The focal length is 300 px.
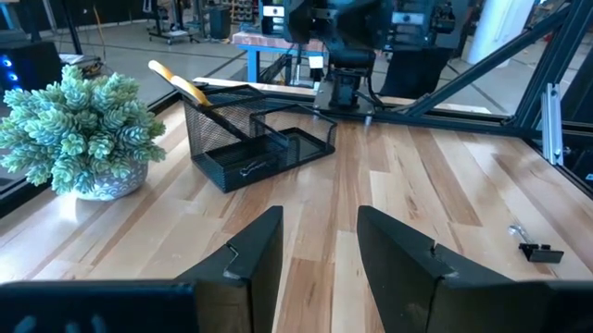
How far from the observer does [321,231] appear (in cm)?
33.9

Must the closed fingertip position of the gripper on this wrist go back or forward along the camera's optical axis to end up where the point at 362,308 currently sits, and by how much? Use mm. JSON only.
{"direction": "forward", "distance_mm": 149}

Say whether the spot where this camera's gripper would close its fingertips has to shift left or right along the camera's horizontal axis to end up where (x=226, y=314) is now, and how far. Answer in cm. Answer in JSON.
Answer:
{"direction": "left", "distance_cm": 2.1}

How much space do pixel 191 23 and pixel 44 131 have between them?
5.333 metres

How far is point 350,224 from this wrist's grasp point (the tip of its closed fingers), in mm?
251

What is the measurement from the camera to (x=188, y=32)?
4.736 metres

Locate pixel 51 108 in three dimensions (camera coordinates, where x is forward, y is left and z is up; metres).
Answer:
(0.273, 0.228, 0.056)

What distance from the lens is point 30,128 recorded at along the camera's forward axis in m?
0.271

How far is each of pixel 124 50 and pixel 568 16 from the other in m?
4.841

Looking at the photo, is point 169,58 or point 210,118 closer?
point 210,118

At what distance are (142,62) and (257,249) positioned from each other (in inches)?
169.51

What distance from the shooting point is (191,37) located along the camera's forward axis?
475.1 cm

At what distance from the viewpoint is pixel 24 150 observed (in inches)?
11.04

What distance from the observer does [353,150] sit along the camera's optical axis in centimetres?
51.3

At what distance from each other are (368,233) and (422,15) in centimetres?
27.4

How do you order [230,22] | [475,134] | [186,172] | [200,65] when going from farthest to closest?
[230,22], [200,65], [475,134], [186,172]

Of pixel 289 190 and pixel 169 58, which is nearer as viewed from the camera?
pixel 289 190

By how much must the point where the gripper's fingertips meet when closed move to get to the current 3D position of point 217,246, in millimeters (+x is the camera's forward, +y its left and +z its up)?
(201, 94, -61)

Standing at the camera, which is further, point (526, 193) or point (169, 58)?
point (169, 58)

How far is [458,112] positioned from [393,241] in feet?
2.200

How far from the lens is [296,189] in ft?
1.332

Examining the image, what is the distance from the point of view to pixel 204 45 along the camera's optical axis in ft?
15.522

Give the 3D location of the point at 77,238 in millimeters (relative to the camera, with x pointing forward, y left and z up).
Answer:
(307, 228, -71)

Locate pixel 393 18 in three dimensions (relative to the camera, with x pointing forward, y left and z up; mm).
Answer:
(307, -98, 156)

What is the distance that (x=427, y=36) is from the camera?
11.38 inches

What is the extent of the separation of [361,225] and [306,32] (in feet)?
1.004

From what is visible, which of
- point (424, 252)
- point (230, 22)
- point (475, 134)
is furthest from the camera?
point (230, 22)
